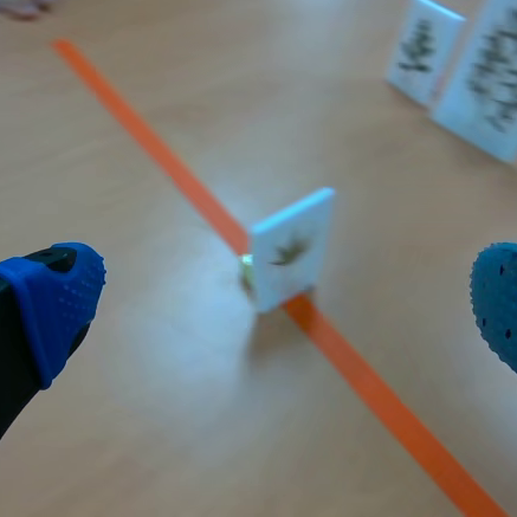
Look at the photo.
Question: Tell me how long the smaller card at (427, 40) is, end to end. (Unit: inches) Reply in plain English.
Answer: 3.6 in end to end.

